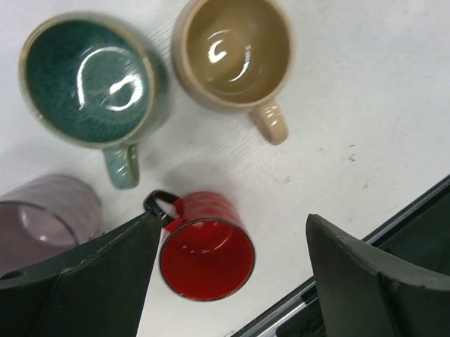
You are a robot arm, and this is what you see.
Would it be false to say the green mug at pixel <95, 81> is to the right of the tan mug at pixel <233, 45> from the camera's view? yes
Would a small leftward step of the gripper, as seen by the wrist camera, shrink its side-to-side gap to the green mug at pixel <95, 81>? yes
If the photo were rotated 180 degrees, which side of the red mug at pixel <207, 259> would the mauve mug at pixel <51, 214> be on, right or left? right
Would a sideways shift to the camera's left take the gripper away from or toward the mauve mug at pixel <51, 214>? toward
